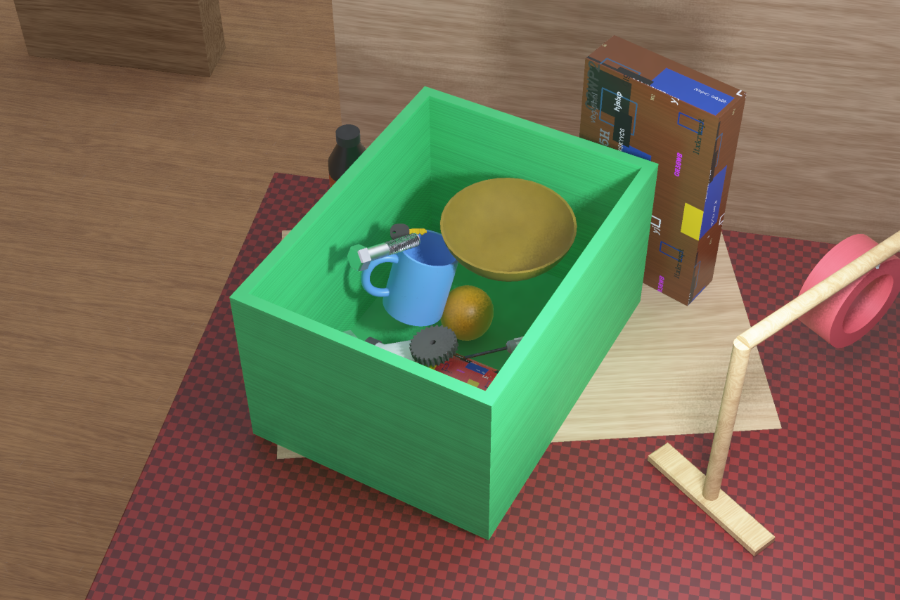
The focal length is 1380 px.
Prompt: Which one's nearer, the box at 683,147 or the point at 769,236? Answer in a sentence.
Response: Measured from the camera, the closer of the box at 683,147 and the point at 769,236 is the box at 683,147.

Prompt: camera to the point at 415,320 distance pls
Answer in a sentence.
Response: The point at 415,320 lies at roughly 5.2 feet from the camera.

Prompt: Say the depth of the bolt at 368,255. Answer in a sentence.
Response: The bolt at 368,255 appears at a camera distance of 4.9 feet.

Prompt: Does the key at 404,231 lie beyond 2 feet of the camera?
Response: yes

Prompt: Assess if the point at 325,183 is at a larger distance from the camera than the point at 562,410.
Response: yes

